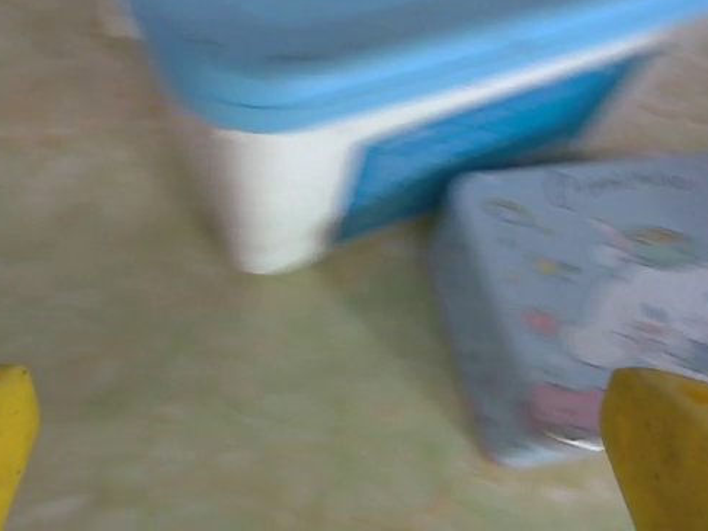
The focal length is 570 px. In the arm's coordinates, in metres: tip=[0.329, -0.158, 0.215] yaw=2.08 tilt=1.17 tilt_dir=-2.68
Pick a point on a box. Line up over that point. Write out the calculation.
Box: at (428, 8)
Spot straight below the gripper: (262, 521)
Gap right in the image ~ 0.037 m
Gap up in the image ~ 0.126 m
Image right, in the arm's axes = (cos(yaw), sin(yaw)) = (cos(2.08), sin(2.08)) = (-0.487, 0.873)
Image up, in the arm's axes = (-sin(yaw), cos(yaw)) = (-0.873, -0.487)
Move = gap right * image right + gap up * image up = 0.037 * (-0.487, 0.873) + 0.126 * (-0.873, -0.487) = (-0.128, -0.029) m
Goal = tip + move = (0.329, -0.158) + (-0.128, -0.029) = (0.201, -0.187) m
Distance to move = sqrt((-0.128)**2 + (-0.029)**2) = 0.131 m
Lined up before the move (within 0.02 m)? 0.131 >= 0.02, so no
